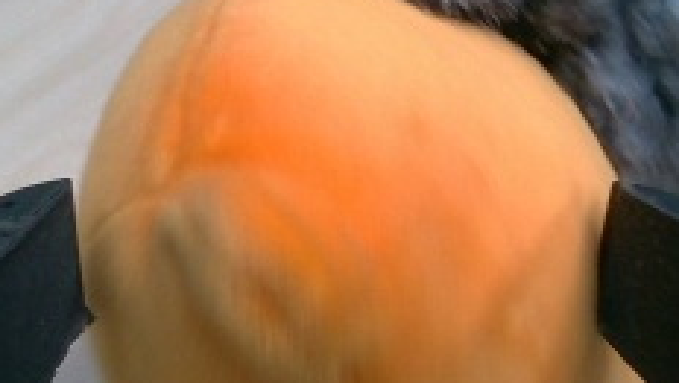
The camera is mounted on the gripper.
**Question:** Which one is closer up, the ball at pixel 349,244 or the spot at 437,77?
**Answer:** The ball at pixel 349,244 is nearer.

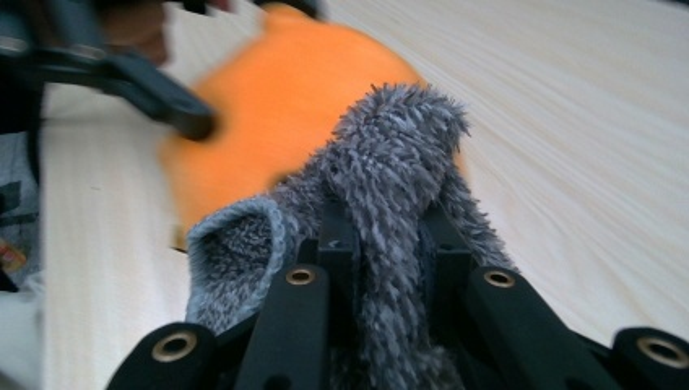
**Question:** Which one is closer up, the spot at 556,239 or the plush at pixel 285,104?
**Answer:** The plush at pixel 285,104 is nearer.

